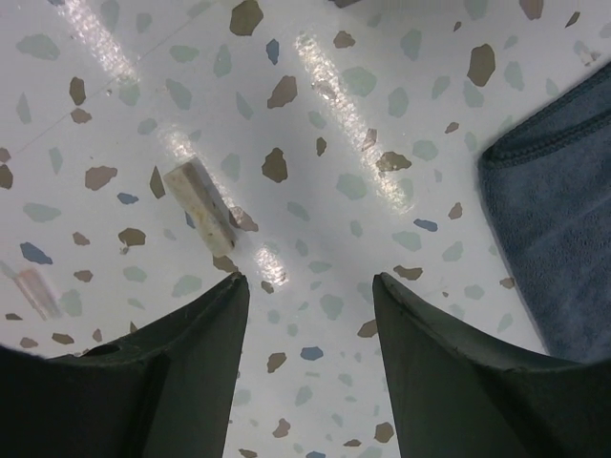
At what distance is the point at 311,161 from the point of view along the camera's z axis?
219mm

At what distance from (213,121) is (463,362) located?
187 mm

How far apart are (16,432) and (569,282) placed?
286 millimetres

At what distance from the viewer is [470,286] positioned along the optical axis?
254mm

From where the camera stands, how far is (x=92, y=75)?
0.196 m

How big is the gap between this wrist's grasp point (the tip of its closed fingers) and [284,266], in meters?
0.093

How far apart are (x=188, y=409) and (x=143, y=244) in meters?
0.172

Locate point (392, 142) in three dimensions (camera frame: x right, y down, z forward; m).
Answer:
(0.046, -0.054, 0.218)

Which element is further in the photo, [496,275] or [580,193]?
[496,275]

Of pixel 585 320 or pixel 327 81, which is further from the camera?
pixel 585 320

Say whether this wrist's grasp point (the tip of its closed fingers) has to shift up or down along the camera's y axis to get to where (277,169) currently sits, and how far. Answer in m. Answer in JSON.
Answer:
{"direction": "up", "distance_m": 0.056}

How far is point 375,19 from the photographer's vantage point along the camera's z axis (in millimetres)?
196

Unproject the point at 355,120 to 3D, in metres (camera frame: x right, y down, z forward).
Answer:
(0.024, -0.065, 0.213)

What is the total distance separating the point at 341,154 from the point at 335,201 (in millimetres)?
29

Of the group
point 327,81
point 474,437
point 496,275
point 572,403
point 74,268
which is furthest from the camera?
point 496,275

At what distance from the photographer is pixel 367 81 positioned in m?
0.206

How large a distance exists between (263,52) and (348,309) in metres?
0.165

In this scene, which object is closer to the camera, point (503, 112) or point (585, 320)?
point (503, 112)

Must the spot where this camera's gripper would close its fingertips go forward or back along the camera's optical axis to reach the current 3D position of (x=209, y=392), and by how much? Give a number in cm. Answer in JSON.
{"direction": "back", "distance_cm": 5.6}

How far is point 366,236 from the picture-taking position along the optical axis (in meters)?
0.237

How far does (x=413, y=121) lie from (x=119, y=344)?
0.190m

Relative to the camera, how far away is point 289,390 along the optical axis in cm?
27.4

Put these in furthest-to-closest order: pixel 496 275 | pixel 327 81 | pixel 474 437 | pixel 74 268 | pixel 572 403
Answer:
1. pixel 496 275
2. pixel 74 268
3. pixel 327 81
4. pixel 474 437
5. pixel 572 403

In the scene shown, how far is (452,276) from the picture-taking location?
25.0 centimetres

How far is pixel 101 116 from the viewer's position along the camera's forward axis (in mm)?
203

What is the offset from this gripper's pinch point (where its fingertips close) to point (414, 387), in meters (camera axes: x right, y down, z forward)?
(0.026, 0.018, -0.061)

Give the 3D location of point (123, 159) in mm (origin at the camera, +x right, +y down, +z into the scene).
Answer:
(-108, -43, 212)
